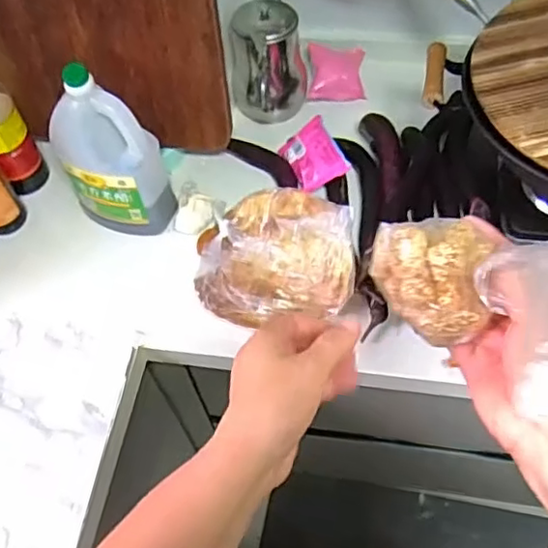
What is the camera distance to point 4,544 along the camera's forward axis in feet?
2.23

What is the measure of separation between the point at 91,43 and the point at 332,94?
0.38 m

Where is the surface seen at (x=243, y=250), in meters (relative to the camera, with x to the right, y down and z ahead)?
(-0.042, -0.032, 0.847)

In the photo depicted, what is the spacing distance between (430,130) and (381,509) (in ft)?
2.82

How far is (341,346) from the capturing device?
415mm

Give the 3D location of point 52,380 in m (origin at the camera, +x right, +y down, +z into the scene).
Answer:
(-0.281, 0.135, 0.786)

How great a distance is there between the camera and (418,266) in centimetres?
38.9

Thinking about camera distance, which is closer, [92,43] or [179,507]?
[179,507]

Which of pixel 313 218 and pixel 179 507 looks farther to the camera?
pixel 313 218

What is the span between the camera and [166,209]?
35.03 inches

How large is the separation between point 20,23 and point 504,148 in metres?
0.63

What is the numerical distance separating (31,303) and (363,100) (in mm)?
589

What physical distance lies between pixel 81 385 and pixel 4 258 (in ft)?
0.82

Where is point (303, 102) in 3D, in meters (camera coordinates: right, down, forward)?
(0.048, -0.274, 0.999)

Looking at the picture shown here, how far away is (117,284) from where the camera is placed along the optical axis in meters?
0.86

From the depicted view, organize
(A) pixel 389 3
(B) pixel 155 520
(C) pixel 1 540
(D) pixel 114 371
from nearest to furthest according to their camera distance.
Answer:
(B) pixel 155 520
(C) pixel 1 540
(D) pixel 114 371
(A) pixel 389 3

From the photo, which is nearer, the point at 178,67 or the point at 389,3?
the point at 178,67

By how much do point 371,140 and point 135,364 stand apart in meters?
0.48

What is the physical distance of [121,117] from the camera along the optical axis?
0.76m

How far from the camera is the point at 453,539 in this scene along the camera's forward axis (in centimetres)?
132.2

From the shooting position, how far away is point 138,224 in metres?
0.87

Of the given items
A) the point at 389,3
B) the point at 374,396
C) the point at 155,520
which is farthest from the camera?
the point at 389,3

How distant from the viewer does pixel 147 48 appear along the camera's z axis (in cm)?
82.1
